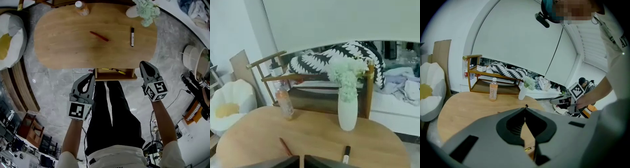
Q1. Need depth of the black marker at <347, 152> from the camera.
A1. roughly 0.299 metres

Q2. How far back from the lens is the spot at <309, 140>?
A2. roughly 0.387 metres

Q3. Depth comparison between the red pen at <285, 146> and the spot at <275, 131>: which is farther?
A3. the spot at <275, 131>

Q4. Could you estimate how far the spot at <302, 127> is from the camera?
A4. roughly 0.466 metres

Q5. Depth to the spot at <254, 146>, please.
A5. roughly 0.377 metres

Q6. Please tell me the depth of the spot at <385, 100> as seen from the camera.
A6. roughly 0.697 metres

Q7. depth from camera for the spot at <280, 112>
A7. roughly 0.629 metres

